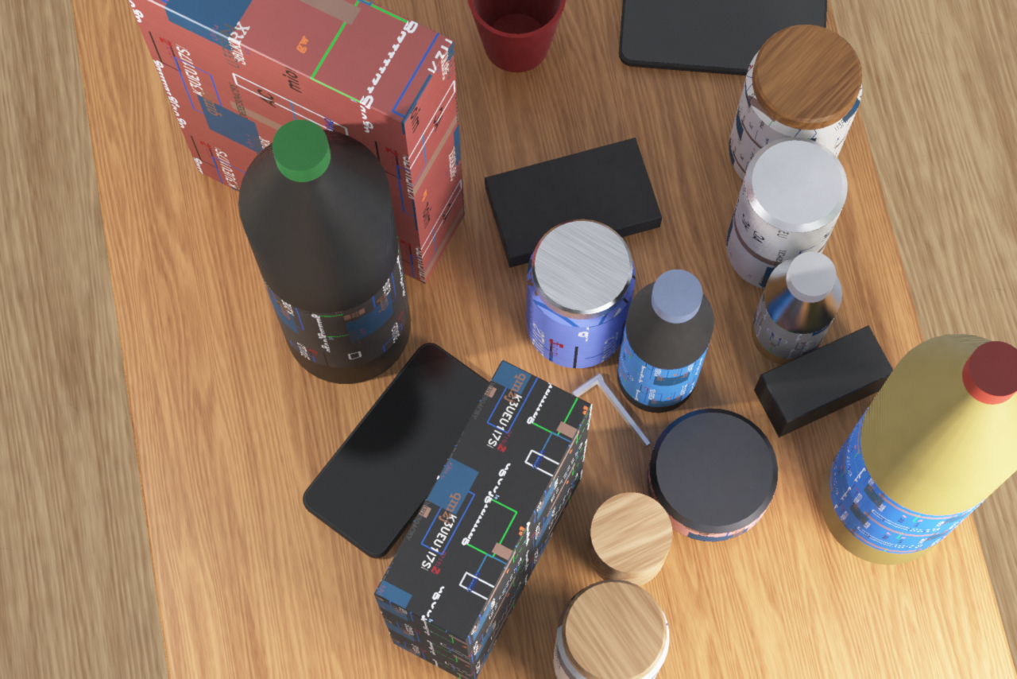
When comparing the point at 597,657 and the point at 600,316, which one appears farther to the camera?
the point at 600,316

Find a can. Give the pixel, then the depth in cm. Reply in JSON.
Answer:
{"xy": [713, 474], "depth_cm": 125.0}

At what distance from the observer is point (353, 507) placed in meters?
1.271

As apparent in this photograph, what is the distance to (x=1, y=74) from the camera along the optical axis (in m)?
2.411

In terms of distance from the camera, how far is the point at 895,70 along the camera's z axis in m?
2.411

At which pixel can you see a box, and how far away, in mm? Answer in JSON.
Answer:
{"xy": [571, 195], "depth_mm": 1325}

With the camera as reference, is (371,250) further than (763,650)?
No

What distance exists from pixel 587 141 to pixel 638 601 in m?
0.375

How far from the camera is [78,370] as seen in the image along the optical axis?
2293mm

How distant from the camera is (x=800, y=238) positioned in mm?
1224

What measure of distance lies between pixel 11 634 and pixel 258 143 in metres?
1.155

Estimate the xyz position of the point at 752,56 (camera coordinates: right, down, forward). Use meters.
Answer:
(0.176, -0.204, 1.370)

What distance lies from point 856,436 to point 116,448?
4.292 feet

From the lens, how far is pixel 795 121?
122.4 cm

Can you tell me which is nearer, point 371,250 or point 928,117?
point 371,250

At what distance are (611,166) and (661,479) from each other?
23.0 cm

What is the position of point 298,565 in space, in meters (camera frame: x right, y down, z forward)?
(-0.140, 0.151, 1.268)

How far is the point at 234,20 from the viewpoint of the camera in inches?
42.68

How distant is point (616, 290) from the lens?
1.201m
